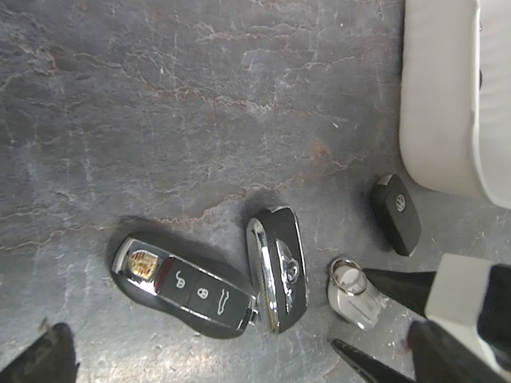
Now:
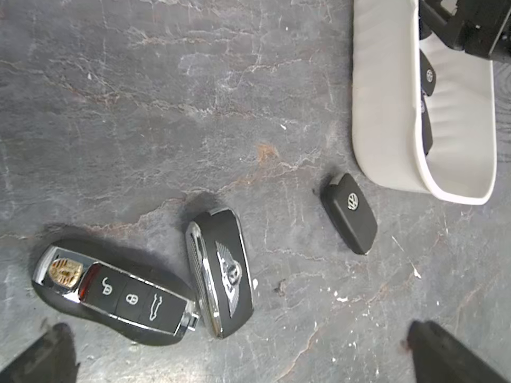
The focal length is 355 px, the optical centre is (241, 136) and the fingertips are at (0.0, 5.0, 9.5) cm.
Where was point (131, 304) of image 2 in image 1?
[201, 298]
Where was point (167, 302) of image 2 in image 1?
[233, 296]
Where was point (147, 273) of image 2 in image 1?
[214, 268]
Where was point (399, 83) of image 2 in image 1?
[456, 84]
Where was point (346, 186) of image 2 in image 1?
[395, 186]
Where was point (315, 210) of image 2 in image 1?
[362, 209]
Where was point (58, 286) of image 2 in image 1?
[136, 277]
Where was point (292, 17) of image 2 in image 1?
[347, 13]
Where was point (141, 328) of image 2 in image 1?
[208, 321]
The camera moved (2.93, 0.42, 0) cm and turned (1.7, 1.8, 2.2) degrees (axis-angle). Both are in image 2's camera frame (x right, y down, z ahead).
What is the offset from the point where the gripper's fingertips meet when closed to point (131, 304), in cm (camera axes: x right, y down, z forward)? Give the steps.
Same point in image 1: (201, 298)
Lens distortion: small
Corrected for the turn = (201, 298) rotated by (-1.7, -1.8, -2.2) degrees = (196, 313)
Shift in x = 196 − 131 = 65 px
Pixels from centre = 196 − 241 = -45 px
Depth = (focal length × move right − pixels from centre × move ahead) ÷ shift = (355 × 2.93 − (-45) × 0) ÷ 65 = (1040.15 − 0) ÷ 65 = 1040.15 ÷ 65 = 16.0 cm
Right of the camera ≈ -5.0 cm
Down from the camera ≈ 7.1 cm
From the fingertips = (right, down, depth) − fingertips = (-5.0, 7.1, 16.0) − (0.0, 5.0, 9.5) = (-5.0, 2.1, 6.5) cm
Between the fingers? no
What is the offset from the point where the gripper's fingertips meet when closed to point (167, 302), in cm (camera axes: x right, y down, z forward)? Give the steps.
Same point in image 1: (233, 296)
Lens distortion: small
Corrected for the turn = (233, 296) rotated by (-1.7, -1.8, -2.2) degrees = (228, 309)
Shift in x = 228 − 167 = 61 px
Pixels from centre = 228 − 241 = -13 px
Depth = (focal length × move right − pixels from centre × move ahead) ÷ shift = (355 × 2.93 − (-13) × 0) ÷ 61 = (1040.15 − 0) ÷ 61 = 1040.15 ÷ 61 = 17.1 cm
Right of the camera ≈ -3.5 cm
Down from the camera ≈ 7.4 cm
From the fingertips = (right, down, depth) − fingertips = (-3.5, 7.4, 17.1) − (0.0, 5.0, 9.5) = (-3.5, 2.4, 7.6) cm
Between the fingers? no
